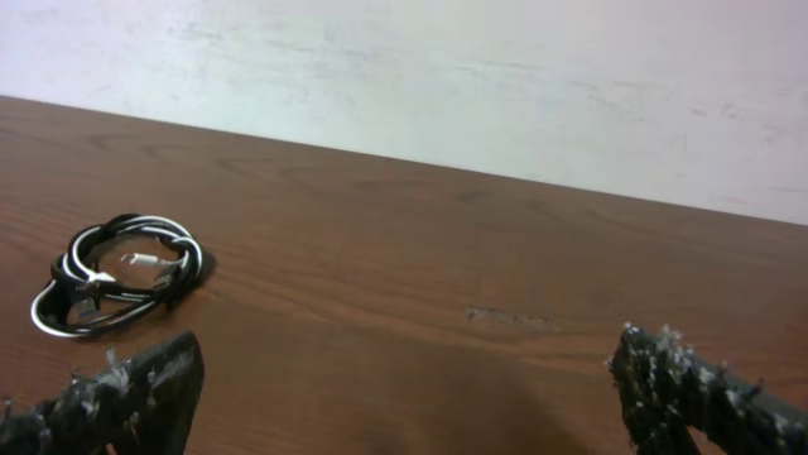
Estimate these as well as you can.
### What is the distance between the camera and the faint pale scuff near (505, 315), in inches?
14

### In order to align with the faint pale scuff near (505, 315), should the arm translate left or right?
right

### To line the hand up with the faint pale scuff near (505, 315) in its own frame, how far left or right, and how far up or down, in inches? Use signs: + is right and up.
(4, -6)

